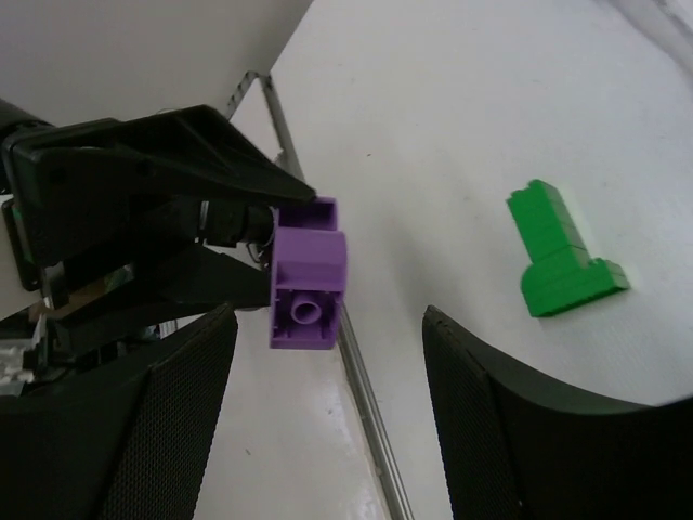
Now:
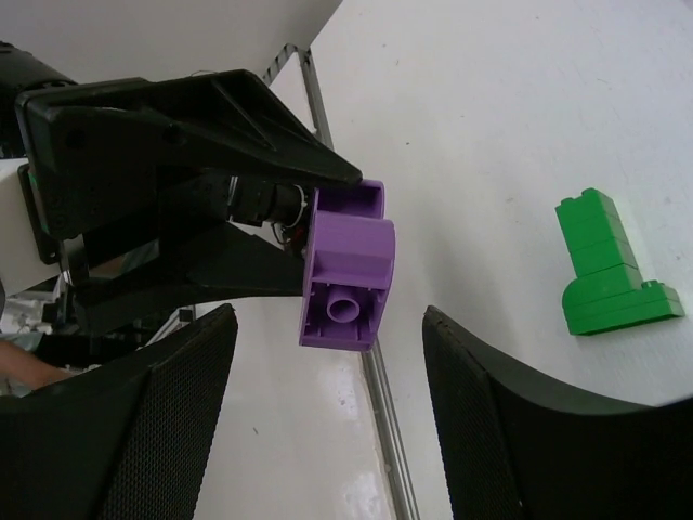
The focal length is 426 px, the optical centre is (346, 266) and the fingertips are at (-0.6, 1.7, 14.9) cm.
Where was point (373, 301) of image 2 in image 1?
[332, 303]
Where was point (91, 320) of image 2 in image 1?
[75, 341]
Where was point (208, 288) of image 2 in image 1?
[183, 304]
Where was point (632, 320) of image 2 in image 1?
[584, 296]
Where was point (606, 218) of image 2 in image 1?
[552, 205]
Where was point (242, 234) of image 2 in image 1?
[211, 253]
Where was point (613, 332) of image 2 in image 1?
[570, 310]
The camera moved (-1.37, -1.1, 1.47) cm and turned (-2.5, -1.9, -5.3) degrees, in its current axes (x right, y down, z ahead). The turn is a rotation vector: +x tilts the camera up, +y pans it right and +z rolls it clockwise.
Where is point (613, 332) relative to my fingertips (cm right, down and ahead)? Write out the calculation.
In image 1: (570, 310)
Lens distortion: small
With the camera's turn undone = (570, 310) rotated by (2.5, 1.9, 5.3) degrees = (583, 313)
Shift in x = 583 - 613 = -30 px
Pixels from centre = 583 - 346 = 237 px
Depth = (focal length · move right - pixels from centre · move ahead) / shift = (426 · (-1.37) - 237 · 1.47) / (-30) = (-583.62 - 348.39) / (-30) = -932.01 / (-30) = 31.1 cm
Right of the camera ≈ 19.7 cm
Down from the camera ≈ 4.9 cm
Offset = (right, down, depth) - fingertips = (19.7, 4.9, 31.1) - (-0.6, 1.7, 14.9) = (20.3, 3.2, 16.2) cm
Between the fingers? no
